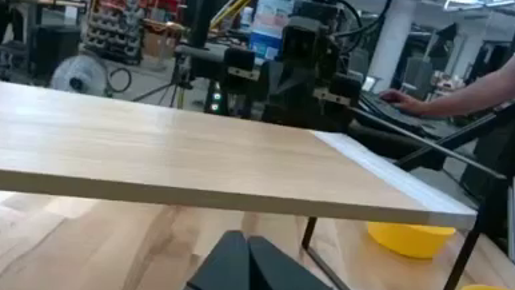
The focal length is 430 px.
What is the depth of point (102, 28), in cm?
356.1
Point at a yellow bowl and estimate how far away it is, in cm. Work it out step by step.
Pixel: (416, 241)
Opposite edges: (374, 238), (443, 243)
Apparent span = sqrt((443 - 374)**2 + (243 - 238)**2) = 69 px
Actual span ~ 8.9 cm
Depth = focal length * actual span / apparent span = 430 * 8.9 / 69 = 55.5 cm
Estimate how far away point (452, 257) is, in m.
0.61
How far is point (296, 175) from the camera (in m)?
0.31
